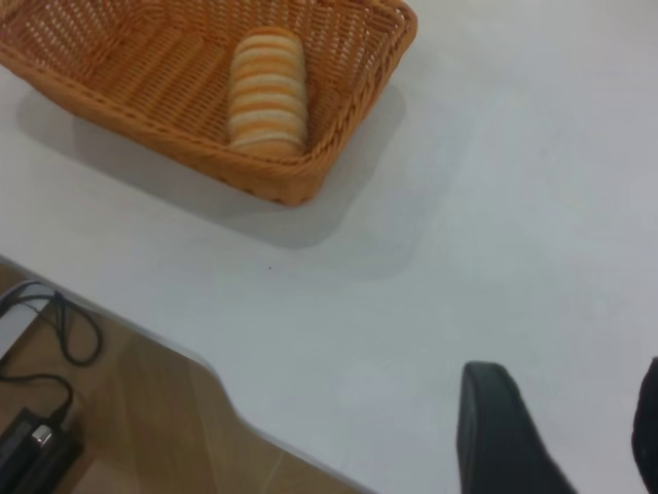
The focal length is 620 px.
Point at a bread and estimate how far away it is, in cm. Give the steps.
Pixel: (267, 92)
Opposite edges: (229, 91), (306, 93)
Size in the image = sqrt((306 - 229)^2 + (93 - 91)^2) = 77 px
True size ≈ 6.1 cm
Depth = focal length * true size / size in the image = 620 * 6.1 / 77 = 49.1 cm
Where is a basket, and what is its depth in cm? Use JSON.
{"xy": [298, 175], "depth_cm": 40.4}
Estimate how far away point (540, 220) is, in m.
0.504
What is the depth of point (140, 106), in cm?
53.2
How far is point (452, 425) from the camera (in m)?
0.416
